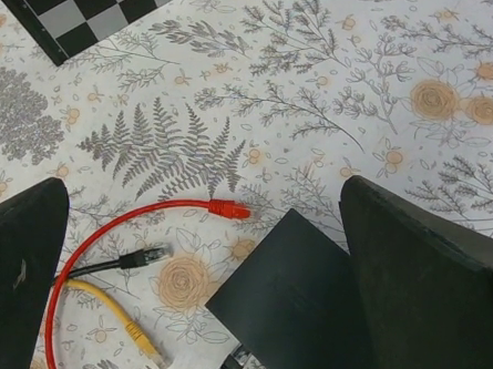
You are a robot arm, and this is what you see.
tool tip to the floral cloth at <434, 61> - 0.357 meters
